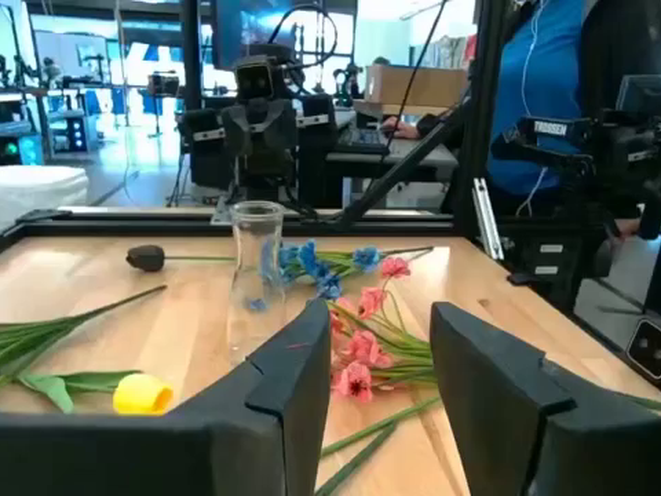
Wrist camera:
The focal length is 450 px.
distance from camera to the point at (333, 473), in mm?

298 millimetres.

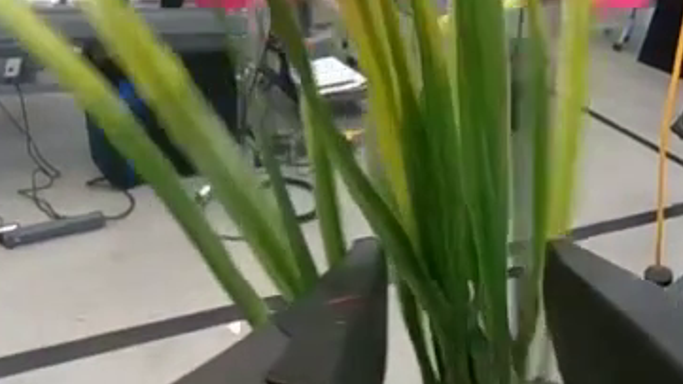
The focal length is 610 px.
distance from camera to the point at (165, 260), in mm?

1989 millimetres.

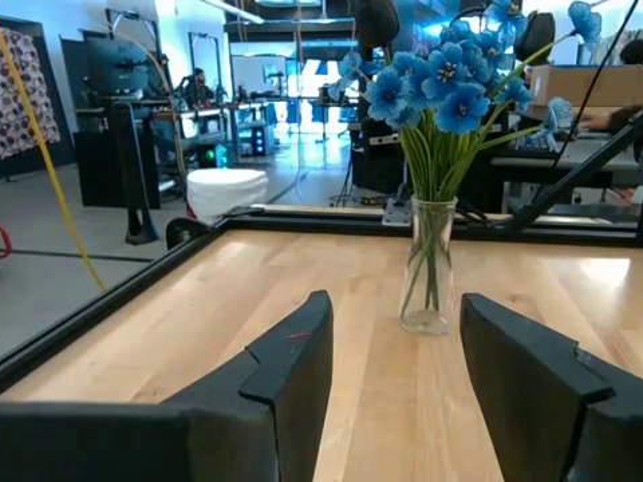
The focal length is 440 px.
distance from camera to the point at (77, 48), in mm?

4727 millimetres.

